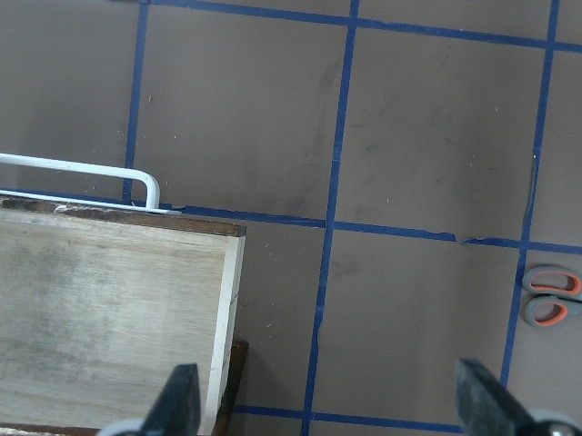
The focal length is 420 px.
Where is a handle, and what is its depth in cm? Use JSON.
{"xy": [550, 272], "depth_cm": 51.3}
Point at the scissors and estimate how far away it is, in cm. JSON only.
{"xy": [560, 300], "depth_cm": 51.1}
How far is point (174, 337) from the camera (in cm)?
38.6
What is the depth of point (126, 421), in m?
0.384
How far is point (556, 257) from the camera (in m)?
0.514
